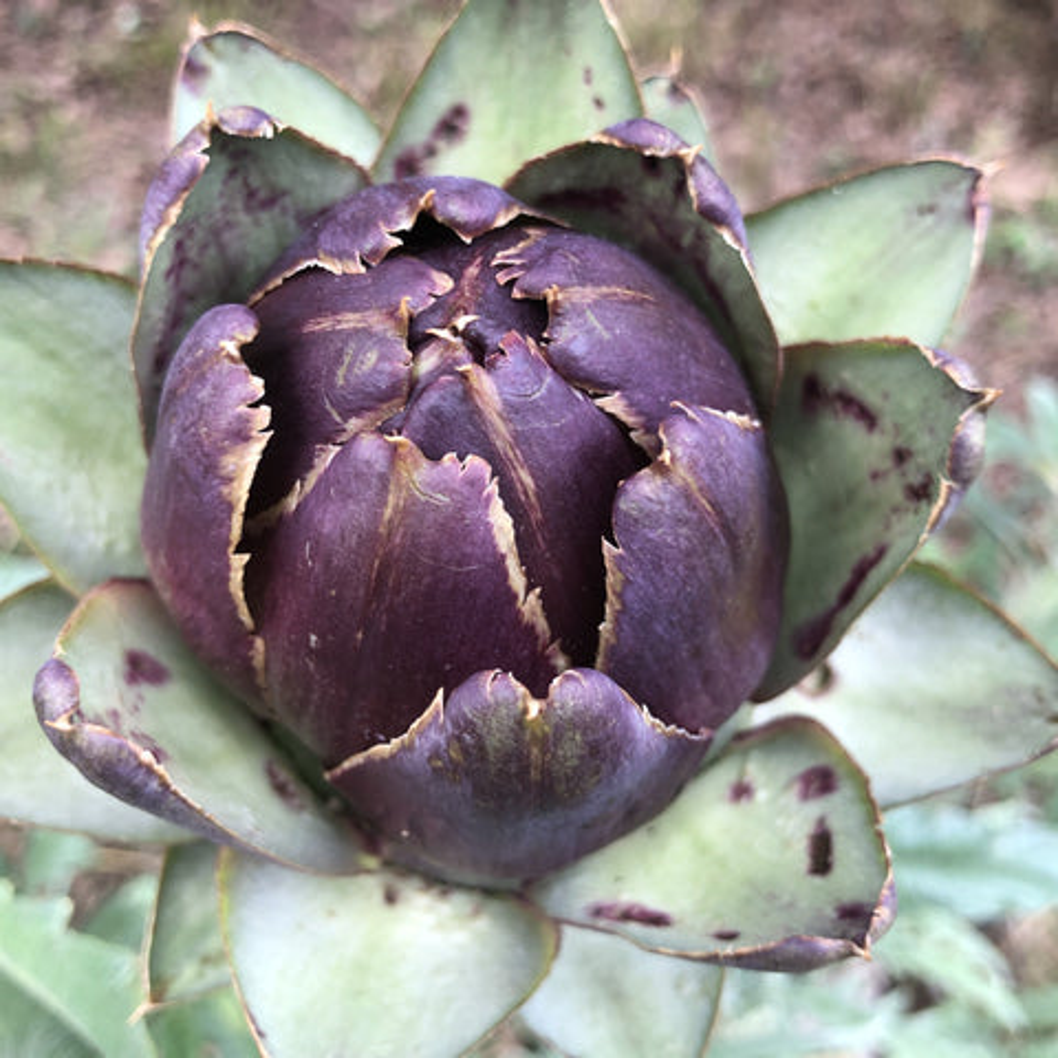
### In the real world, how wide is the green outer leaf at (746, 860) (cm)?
3.0 cm

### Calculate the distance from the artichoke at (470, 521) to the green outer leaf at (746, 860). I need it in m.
0.064 m

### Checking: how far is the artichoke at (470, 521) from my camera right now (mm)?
292 mm

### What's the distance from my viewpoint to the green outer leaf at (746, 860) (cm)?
31.1 cm

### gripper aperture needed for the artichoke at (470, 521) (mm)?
93 mm

